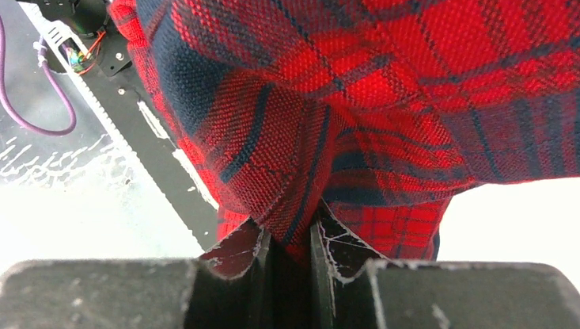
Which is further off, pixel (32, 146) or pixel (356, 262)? pixel (32, 146)
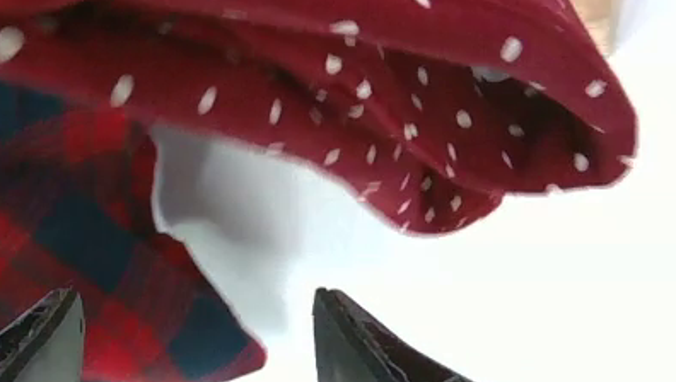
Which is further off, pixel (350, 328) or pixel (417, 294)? pixel (417, 294)
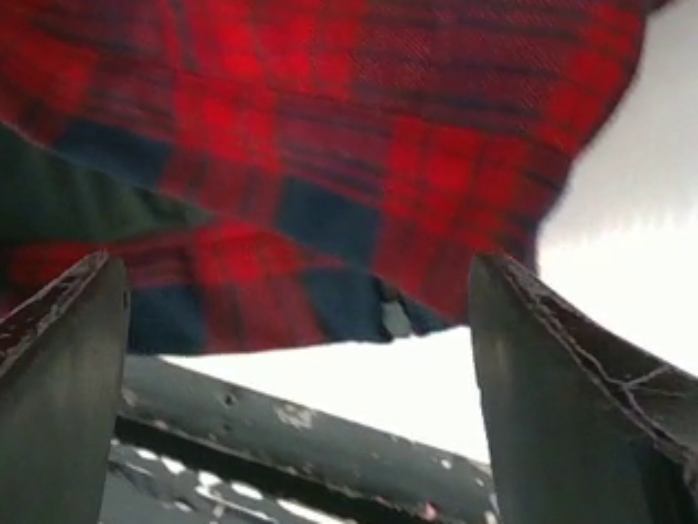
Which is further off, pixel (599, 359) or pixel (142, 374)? pixel (142, 374)
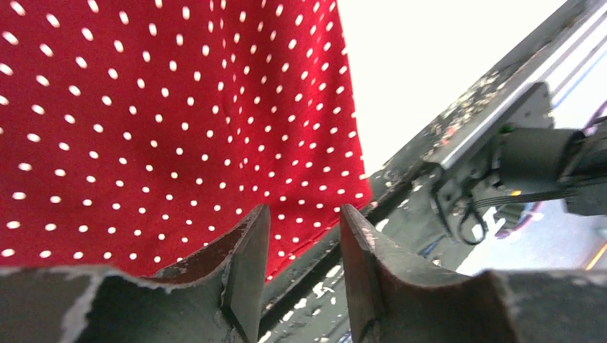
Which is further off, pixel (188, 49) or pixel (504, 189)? pixel (504, 189)
